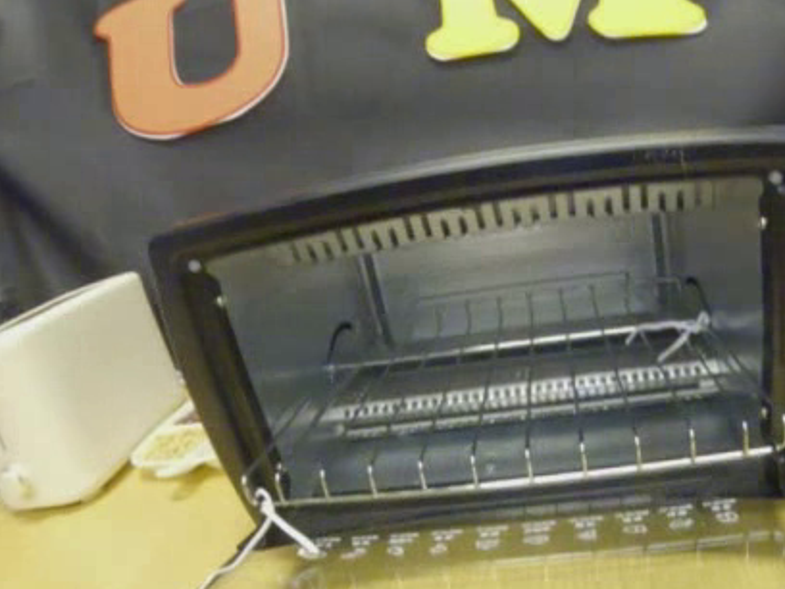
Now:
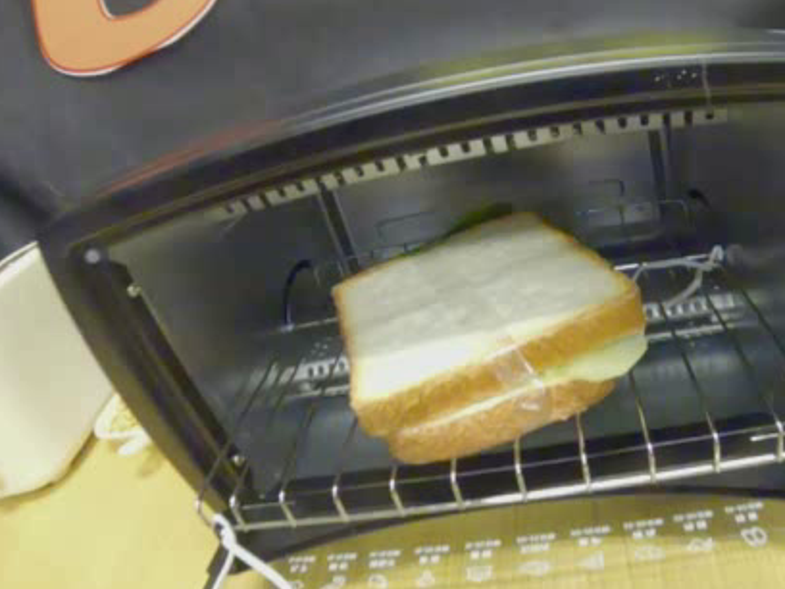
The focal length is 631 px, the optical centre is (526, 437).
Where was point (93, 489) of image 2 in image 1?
[121, 511]
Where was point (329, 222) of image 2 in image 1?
[368, 279]
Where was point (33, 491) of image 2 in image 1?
[61, 506]
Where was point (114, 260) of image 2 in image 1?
[209, 272]
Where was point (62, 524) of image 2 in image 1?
[83, 540]
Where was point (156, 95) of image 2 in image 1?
[215, 167]
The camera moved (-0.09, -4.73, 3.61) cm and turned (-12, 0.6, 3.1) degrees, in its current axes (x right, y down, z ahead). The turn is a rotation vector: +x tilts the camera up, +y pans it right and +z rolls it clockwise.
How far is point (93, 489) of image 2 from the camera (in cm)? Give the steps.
Same point in image 1: (121, 511)
Lens distortion: too large to triangulate
Estimated depth: about 35.7 cm
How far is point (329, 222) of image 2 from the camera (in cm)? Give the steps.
Same point in image 1: (368, 279)
Lens distortion: too large to triangulate
Estimated depth: about 37.6 cm
